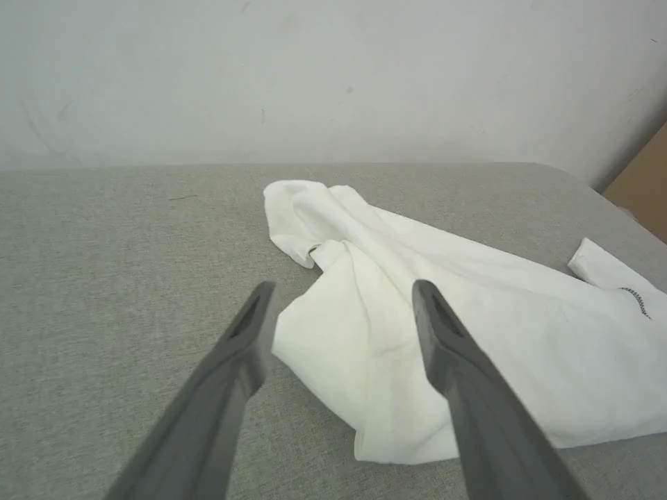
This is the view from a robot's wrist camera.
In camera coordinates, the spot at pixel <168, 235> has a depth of 273 millimetres.
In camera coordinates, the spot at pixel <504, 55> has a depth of 556 millimetres.
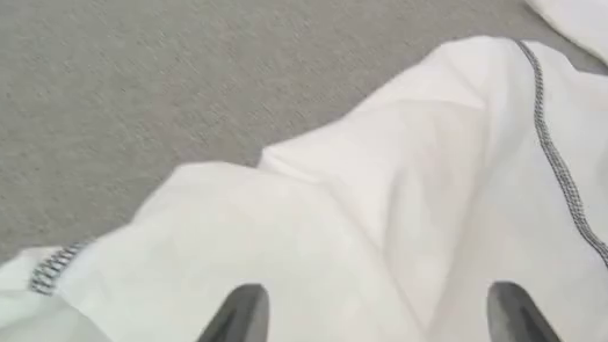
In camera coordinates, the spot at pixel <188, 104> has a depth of 291 millimetres.
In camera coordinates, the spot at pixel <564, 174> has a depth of 287 millimetres.
